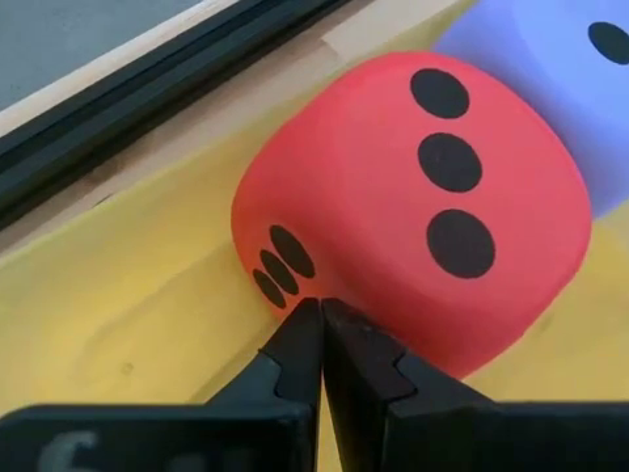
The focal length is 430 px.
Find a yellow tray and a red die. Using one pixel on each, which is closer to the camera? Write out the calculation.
Yellow tray: at (113, 316), depth ~ 15.5 cm
Red die: at (412, 214), depth ~ 9.5 cm
Compare the depths: 9.5 < 15.5
Closer: red die
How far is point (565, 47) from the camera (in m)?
0.13
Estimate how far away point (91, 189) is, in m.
0.17
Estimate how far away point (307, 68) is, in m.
0.21
